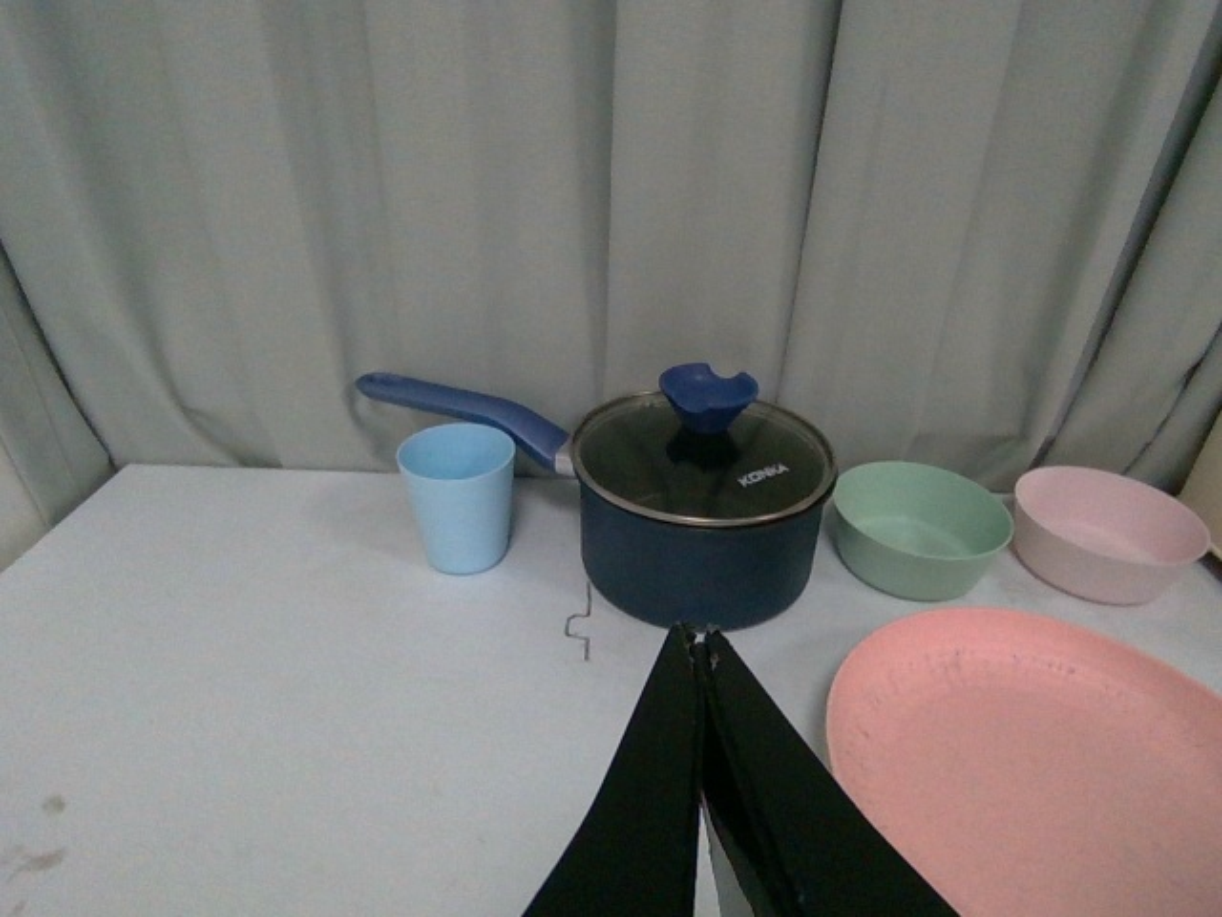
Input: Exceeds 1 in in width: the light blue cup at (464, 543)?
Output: Yes.
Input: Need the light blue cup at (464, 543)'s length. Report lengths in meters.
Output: I'd say 0.104 m.
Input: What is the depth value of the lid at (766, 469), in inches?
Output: 18.2 in from the camera.
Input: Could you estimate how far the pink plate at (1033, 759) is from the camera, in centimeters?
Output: It's 39.4 cm away.
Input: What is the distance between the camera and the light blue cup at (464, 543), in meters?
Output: Depth: 0.507 m.
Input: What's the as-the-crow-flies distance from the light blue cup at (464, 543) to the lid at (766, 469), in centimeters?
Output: About 20.2 cm, straight-line.
